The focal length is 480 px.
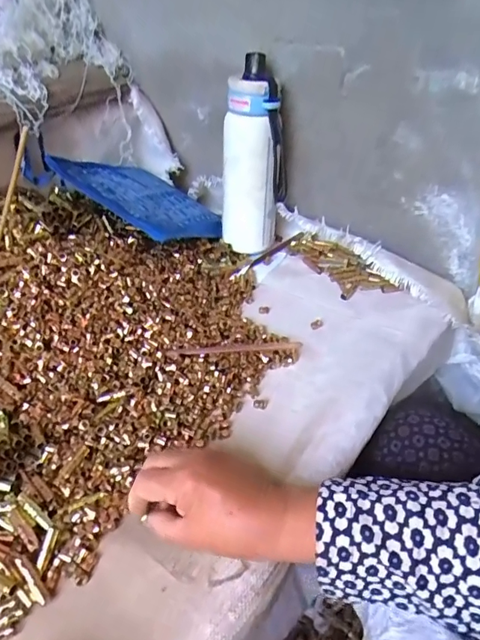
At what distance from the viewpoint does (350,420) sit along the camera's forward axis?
1.459 ft

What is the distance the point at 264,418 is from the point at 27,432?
0.219m

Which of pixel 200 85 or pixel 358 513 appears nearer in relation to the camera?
pixel 358 513

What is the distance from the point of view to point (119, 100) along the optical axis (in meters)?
0.651

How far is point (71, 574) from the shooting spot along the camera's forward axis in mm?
362

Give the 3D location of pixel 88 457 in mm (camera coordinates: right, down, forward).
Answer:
(-135, 123, 425)

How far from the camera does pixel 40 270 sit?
0.503 meters

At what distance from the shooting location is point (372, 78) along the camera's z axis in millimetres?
509

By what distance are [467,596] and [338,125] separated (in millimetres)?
502

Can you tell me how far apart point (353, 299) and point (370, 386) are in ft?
0.494

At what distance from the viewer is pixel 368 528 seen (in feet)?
1.050

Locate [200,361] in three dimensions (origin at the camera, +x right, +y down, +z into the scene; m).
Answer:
(-0.041, 0.042, 0.488)

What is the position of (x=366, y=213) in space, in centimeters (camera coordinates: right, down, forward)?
(16.9, -14.3, 63.8)

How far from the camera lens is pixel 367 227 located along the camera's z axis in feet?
2.130

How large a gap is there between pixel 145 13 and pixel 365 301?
1.438 ft

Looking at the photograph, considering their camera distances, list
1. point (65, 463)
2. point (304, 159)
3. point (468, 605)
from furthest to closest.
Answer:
point (304, 159), point (65, 463), point (468, 605)

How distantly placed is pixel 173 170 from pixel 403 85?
335mm

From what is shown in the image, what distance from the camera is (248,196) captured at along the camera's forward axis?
63.7 centimetres

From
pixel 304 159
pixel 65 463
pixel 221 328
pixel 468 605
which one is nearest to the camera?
pixel 468 605

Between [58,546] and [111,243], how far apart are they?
0.327m

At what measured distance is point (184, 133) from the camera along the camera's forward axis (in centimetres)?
67.9
